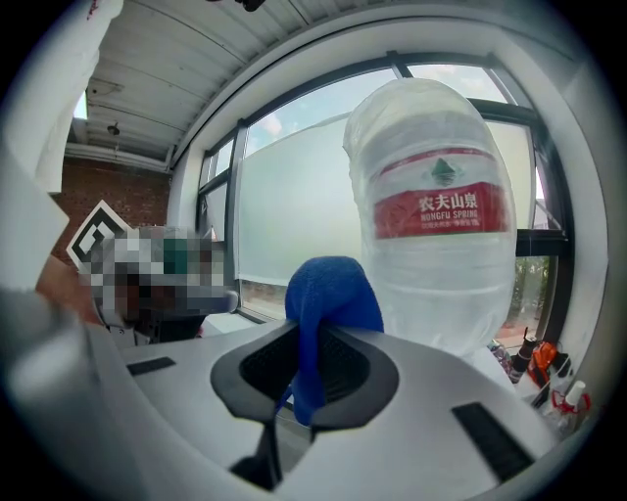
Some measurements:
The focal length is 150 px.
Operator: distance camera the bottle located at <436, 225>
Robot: 5.2 in
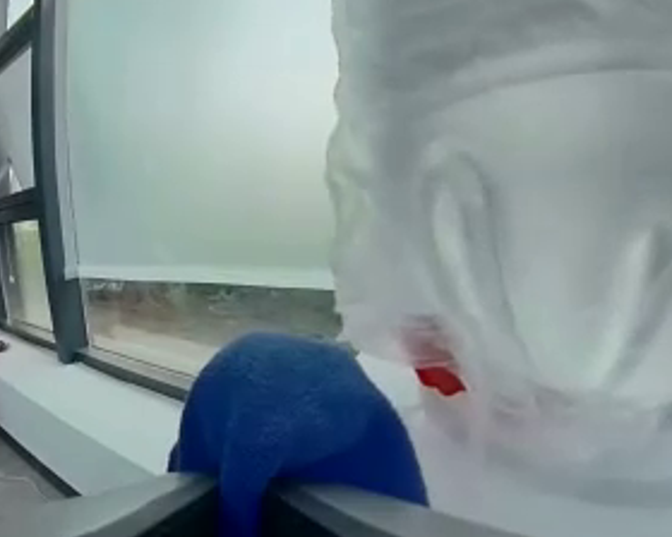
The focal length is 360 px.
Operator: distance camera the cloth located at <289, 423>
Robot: 3.7 in
